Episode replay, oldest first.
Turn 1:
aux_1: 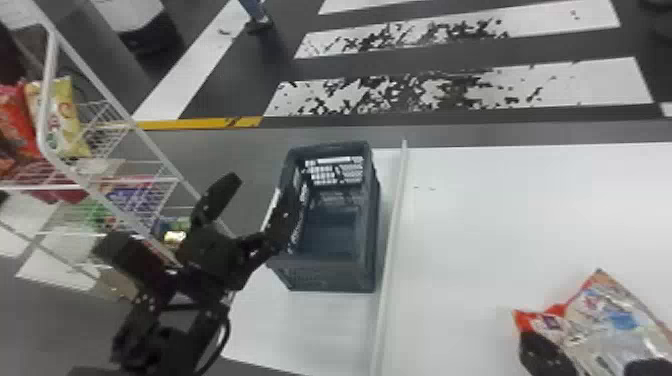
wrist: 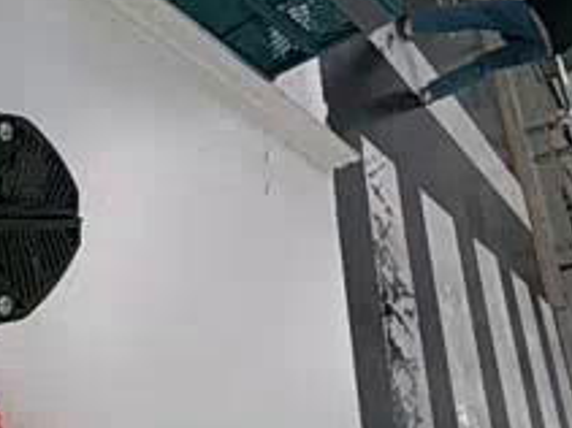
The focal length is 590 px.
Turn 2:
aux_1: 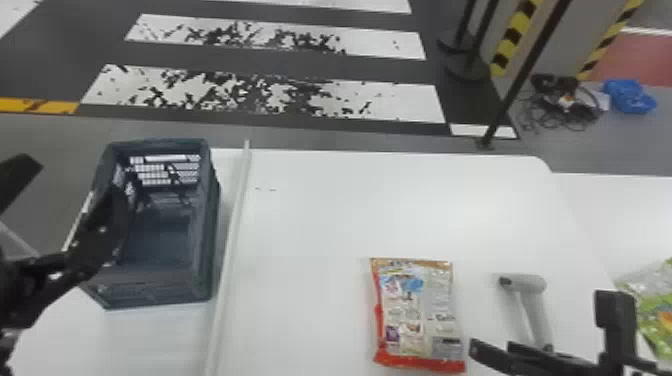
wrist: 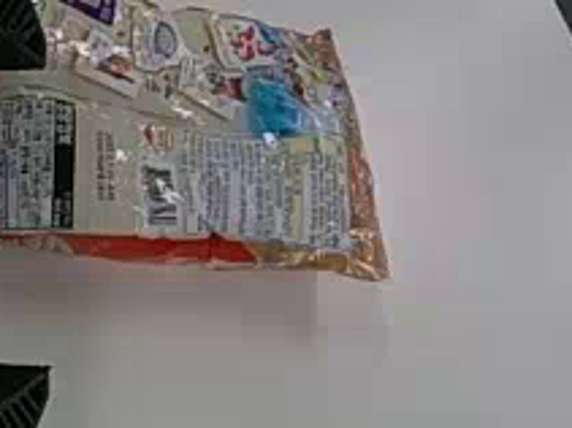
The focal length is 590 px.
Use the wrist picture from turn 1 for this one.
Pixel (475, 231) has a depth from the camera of 14 ft.
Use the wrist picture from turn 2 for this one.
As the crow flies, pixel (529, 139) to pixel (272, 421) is 1 ft.
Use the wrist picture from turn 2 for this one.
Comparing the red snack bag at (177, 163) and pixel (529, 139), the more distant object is pixel (529, 139).
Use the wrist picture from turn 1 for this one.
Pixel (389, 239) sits 9 ft from the camera.
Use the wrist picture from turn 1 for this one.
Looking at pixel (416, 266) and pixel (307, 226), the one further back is pixel (416, 266).
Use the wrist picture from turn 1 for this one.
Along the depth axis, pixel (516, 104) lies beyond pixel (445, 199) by 10 ft.
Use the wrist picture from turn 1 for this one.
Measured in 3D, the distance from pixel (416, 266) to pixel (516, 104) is 15 ft.
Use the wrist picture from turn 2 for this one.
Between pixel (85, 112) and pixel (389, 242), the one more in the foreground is pixel (85, 112).
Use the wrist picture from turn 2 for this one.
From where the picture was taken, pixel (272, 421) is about 1 ft away.
